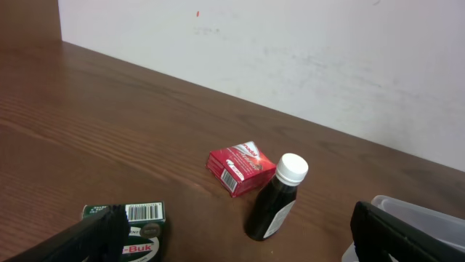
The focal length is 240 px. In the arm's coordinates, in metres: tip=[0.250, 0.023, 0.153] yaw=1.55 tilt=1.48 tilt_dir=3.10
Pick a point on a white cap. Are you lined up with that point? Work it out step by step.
White cap: at (293, 167)
Spot straight below the gripper: below the image
Error right in the image ≈ 0.080 m
Error up in the image ≈ 0.125 m
Image right, in the arm's axes = (cos(yaw), sin(yaw)) = (cos(1.55), sin(1.55)) = (0.021, 1.000)
Image up, in the arm's axes = (-sin(yaw), cos(yaw)) = (-1.000, 0.021)
Move = error right × image right + error up × image up = 0.080 × (0.021, 1.000) + 0.125 × (-1.000, 0.021) = (-0.123, 0.083) m
Goal = tip + move = (0.250, 0.023) + (-0.123, 0.083) = (0.127, 0.106) m
Distance to move = √((-0.123)² + 0.083²) = 0.148 m
Lined up (within 0.02 m)? 0.148 ≥ 0.02, so no
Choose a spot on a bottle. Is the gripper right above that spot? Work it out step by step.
Bottle: at (277, 196)
Spot straight below the gripper: below the image
Error right in the image ≈ 0.077 m
Error up in the image ≈ 0.117 m
Image right, in the arm's axes = (cos(yaw), sin(yaw)) = (cos(1.55), sin(1.55)) = (0.021, 1.000)
Image up, in the arm's axes = (-sin(yaw), cos(yaw)) = (-1.000, 0.021)
Move = error right × image right + error up × image up = 0.077 × (0.021, 1.000) + 0.117 × (-1.000, 0.021) = (-0.115, 0.079) m
Goal = tip + move = (0.250, 0.023) + (-0.115, 0.079) = (0.135, 0.102) m
Distance to move = √((-0.115)² + 0.079²) = 0.140 m
Lined up (within 0.02 m)? 0.140 ≥ 0.02, so no
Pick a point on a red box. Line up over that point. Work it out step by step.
Red box: at (241, 167)
Spot straight below the gripper: below the image
Error right in the image ≈ 0.049 m
Error up in the image ≈ 0.195 m
Image right, in the arm's axes = (cos(yaw), sin(yaw)) = (cos(1.55), sin(1.55)) = (0.021, 1.000)
Image up, in the arm's axes = (-sin(yaw), cos(yaw)) = (-1.000, 0.021)
Move = error right × image right + error up × image up = 0.049 × (0.021, 1.000) + 0.195 × (-1.000, 0.021) = (-0.194, 0.053) m
Goal = tip + move = (0.250, 0.023) + (-0.194, 0.053) = (0.056, 0.076) m
Distance to move = √((-0.194)² + 0.053²) = 0.201 m
Lined up before moving (within 0.02 m)? 0.201 ≥ 0.02, so no
